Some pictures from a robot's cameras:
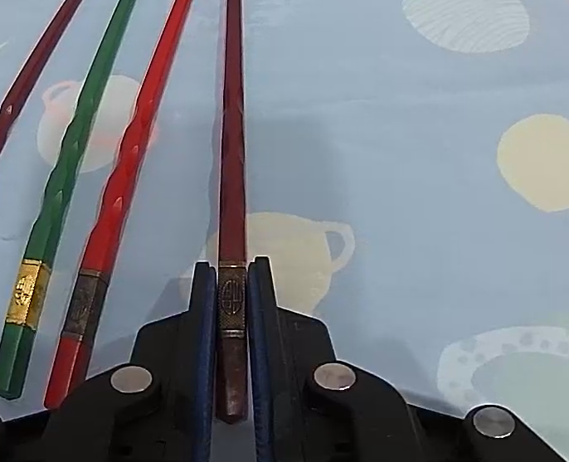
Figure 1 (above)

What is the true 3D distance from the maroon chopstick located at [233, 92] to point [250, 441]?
Estimated: 0.105 m.
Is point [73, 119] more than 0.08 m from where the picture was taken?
yes
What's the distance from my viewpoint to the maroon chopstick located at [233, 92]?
Approximately 0.160 m.
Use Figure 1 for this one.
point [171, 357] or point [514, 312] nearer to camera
Point [171, 357] is closer to the camera.
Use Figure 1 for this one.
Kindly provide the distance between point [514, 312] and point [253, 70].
Approximately 0.111 m.
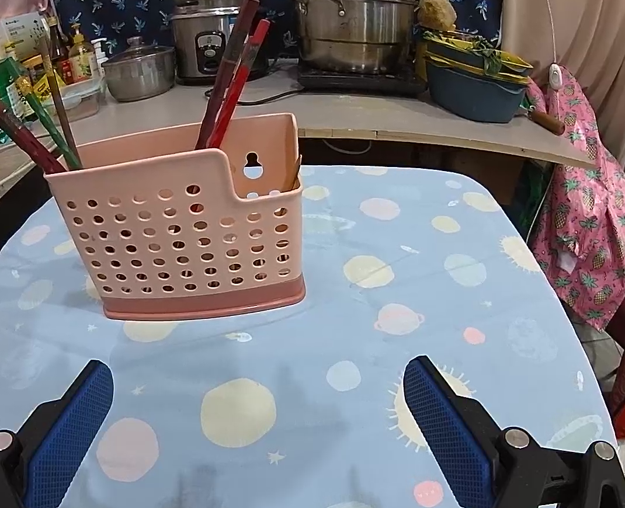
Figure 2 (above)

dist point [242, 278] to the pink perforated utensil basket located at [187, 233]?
It comes to 0.060 m.
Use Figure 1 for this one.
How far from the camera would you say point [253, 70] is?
0.165 m.
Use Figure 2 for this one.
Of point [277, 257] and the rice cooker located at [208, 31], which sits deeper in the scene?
My answer is the rice cooker located at [208, 31].
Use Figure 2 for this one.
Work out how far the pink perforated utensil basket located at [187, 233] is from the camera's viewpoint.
It's 0.245 m away.
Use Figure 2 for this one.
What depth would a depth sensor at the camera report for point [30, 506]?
Looks like 0.044 m.
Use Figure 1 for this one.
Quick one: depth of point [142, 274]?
Maybe 0.135 m.
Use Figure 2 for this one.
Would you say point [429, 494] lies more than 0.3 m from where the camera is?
no
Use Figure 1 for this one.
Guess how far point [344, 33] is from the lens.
0.171 m.
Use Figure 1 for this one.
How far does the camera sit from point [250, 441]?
That's 0.114 m.
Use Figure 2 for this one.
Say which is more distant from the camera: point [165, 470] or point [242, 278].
Point [242, 278] is the more distant one.
